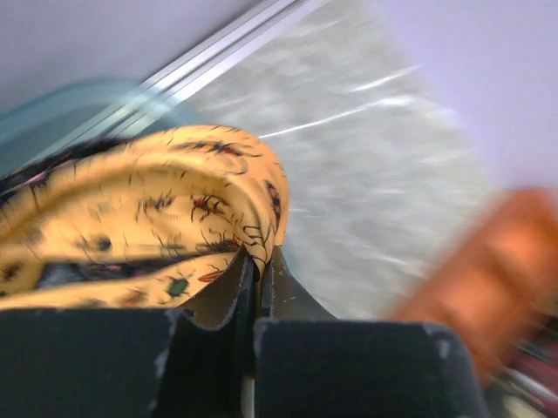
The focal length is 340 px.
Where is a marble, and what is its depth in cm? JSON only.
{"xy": [390, 185], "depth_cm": 38.5}
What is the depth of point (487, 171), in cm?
41.6
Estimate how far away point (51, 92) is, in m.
0.23
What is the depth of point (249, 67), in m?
0.35
